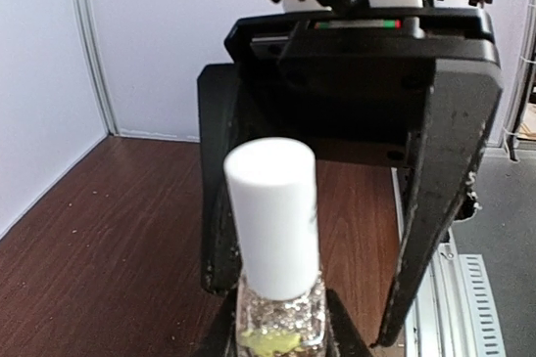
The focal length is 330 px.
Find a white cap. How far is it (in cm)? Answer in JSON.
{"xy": [270, 172], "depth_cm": 5.2}
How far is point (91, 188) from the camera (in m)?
0.608
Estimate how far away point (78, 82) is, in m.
0.726
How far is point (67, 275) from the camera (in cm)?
41.1
